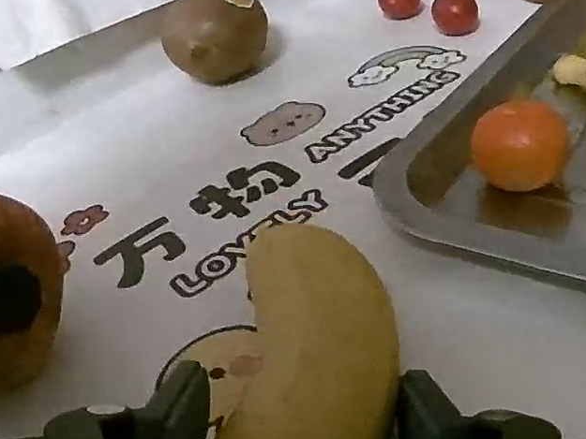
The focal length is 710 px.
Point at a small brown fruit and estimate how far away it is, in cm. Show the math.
Position in the image: (214, 35)
Edge pixels: (161, 34), (267, 34)
Size in pixels = 267 - 161 = 106 px
True size ~ 5.7 cm
Depth = focal length * true size / size in pixels = 710 * 5.7 / 106 = 38.2 cm
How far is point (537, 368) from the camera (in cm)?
17.2
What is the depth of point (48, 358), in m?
0.225
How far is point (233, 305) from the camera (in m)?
0.226
